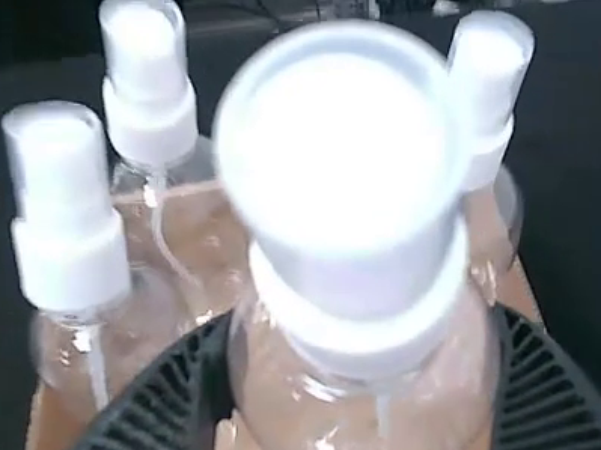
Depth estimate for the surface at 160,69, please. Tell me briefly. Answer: That's 16.7 centimetres.
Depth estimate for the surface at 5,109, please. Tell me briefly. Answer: That's 36.9 centimetres.
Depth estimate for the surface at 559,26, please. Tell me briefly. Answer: That's 37.7 centimetres.
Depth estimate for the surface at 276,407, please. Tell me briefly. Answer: That's 11.1 centimetres.
